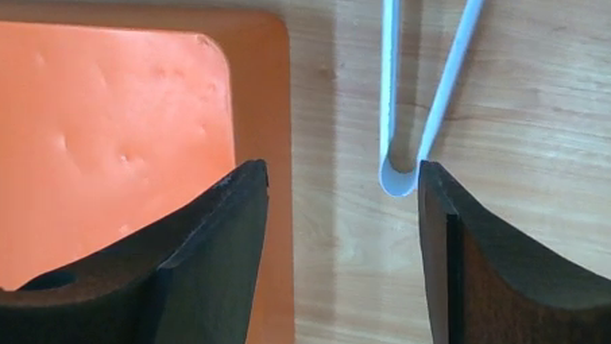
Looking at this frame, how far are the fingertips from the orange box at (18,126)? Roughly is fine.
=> 7 inches
